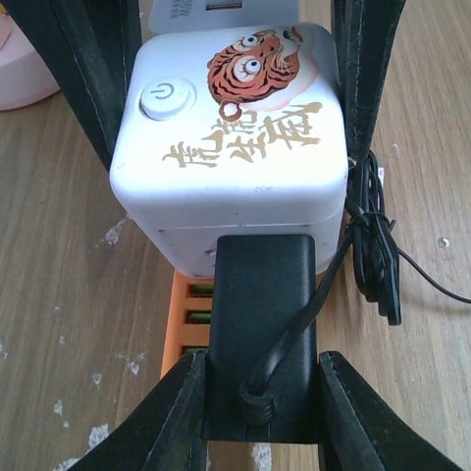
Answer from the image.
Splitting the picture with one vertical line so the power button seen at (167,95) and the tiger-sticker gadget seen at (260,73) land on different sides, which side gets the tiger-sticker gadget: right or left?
right
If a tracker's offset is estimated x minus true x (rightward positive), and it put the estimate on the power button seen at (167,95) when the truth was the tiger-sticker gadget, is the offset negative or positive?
negative
